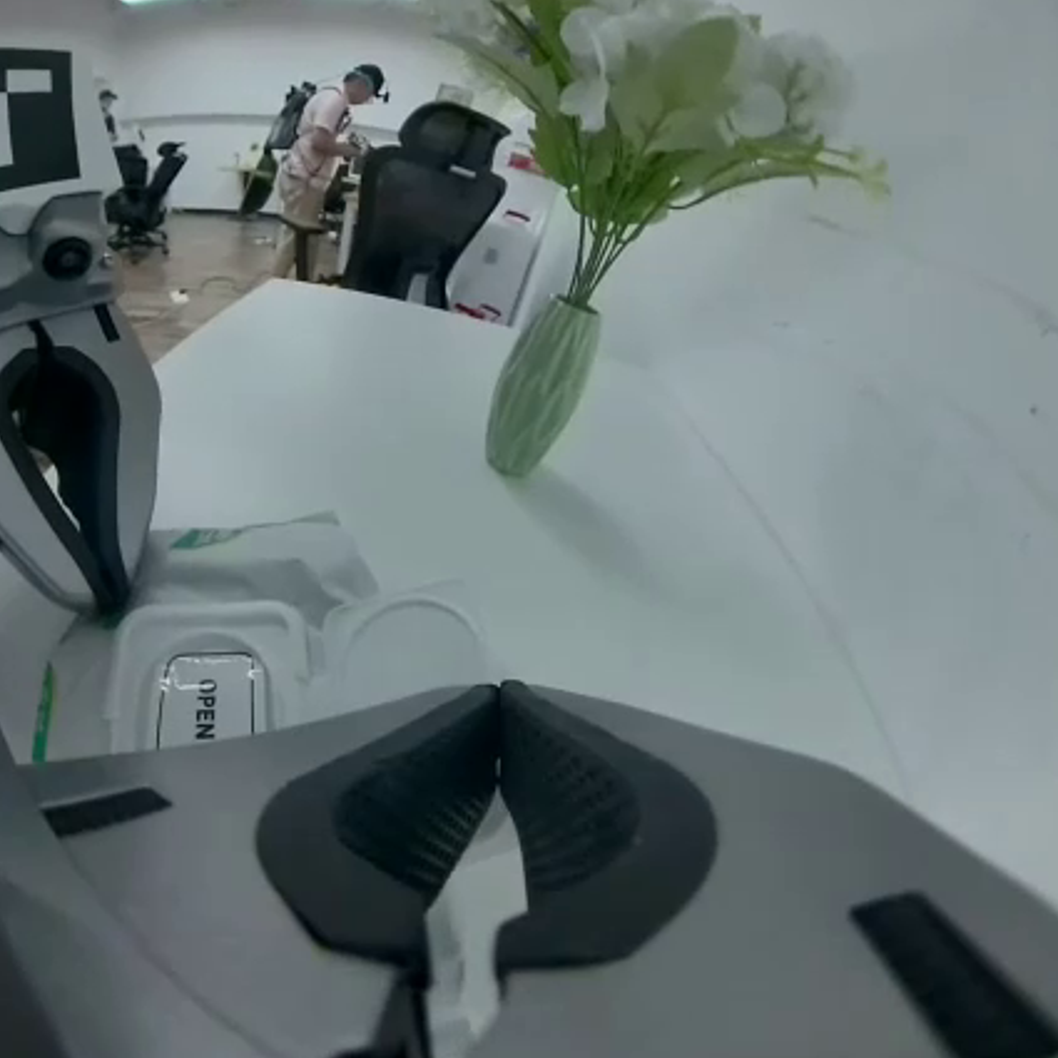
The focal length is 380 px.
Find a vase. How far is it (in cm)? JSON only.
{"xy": [543, 379], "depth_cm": 22.6}
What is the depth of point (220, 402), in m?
0.254
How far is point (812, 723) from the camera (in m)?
0.196
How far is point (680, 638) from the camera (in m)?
0.225
